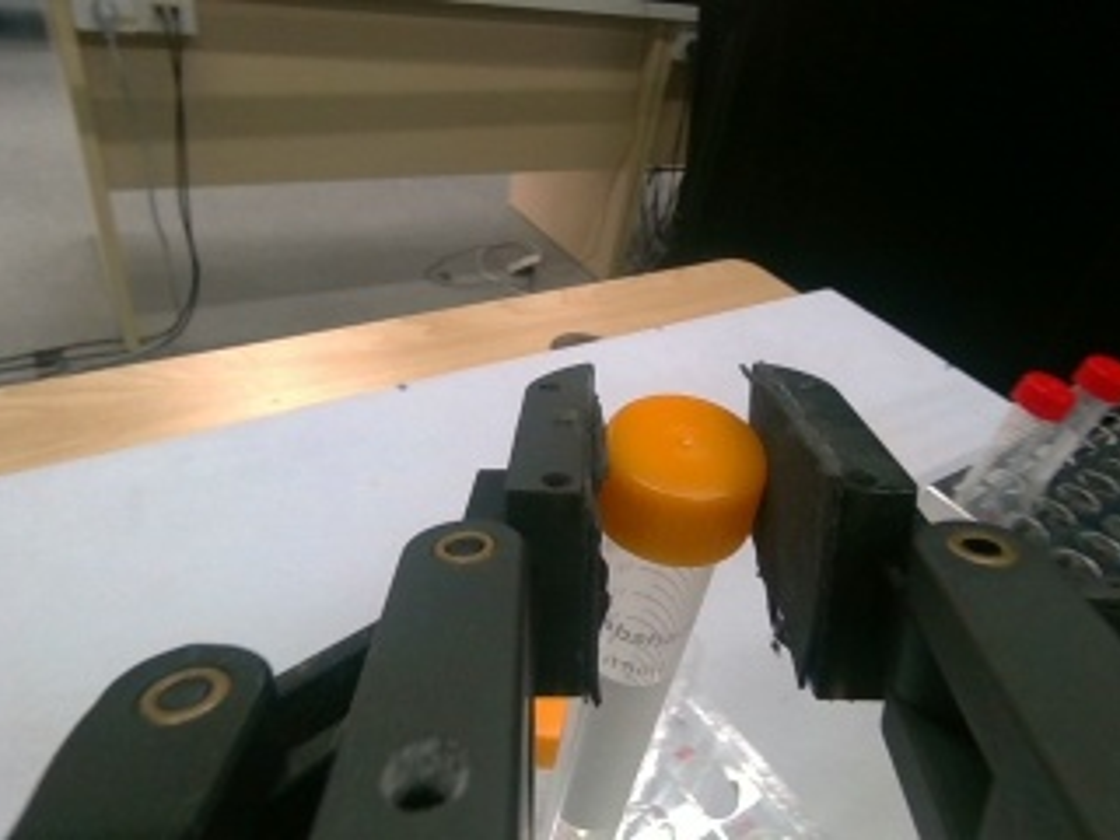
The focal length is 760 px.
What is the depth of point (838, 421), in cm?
9.0
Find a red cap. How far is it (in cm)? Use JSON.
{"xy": [1041, 393], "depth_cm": 30.2}
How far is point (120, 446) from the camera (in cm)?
40.1
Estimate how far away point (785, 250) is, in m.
1.460
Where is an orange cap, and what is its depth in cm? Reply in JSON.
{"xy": [684, 481], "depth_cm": 9.7}
